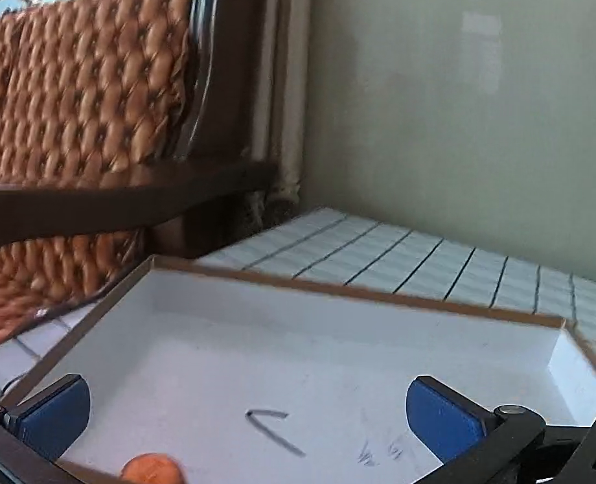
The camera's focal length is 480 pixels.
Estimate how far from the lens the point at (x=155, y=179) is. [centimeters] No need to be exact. It's 51 centimeters away.
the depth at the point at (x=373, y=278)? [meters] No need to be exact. 0.49 meters, roughly.
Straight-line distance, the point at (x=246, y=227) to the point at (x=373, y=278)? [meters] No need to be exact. About 0.31 meters.
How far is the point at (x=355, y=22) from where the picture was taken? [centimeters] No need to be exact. Looks like 67 centimeters.
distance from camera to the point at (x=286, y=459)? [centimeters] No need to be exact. Roughly 23 centimeters.
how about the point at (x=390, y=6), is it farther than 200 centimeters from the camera Nope.
